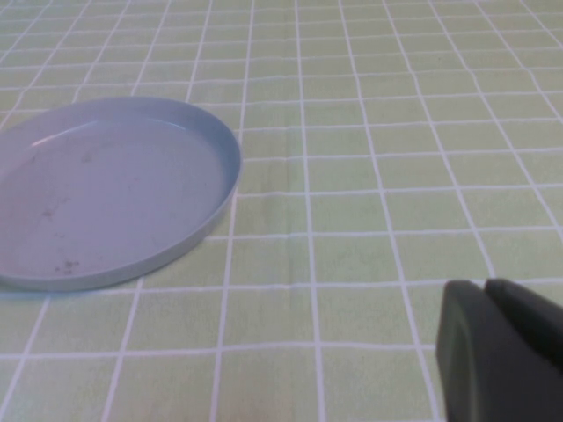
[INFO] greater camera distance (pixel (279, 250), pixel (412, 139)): pixel (412, 139)
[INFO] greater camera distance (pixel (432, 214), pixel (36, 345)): pixel (432, 214)
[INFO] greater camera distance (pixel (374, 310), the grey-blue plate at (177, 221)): the grey-blue plate at (177, 221)
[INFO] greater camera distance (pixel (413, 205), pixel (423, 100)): pixel (423, 100)
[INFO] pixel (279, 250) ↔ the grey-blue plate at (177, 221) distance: 7.0 centimeters
